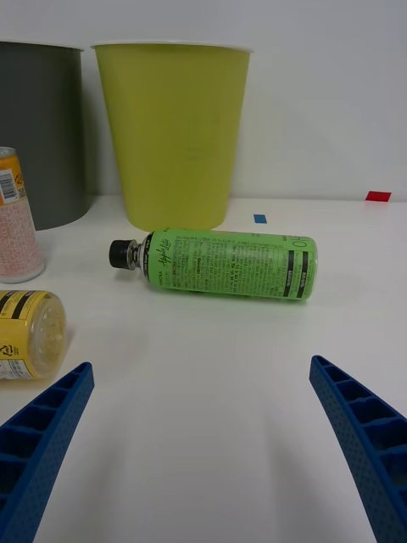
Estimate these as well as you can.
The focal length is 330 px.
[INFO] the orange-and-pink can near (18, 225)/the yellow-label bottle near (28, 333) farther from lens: orange-and-pink can
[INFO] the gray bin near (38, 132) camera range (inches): 16.5
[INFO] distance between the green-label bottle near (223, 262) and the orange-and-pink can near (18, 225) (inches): 8.3
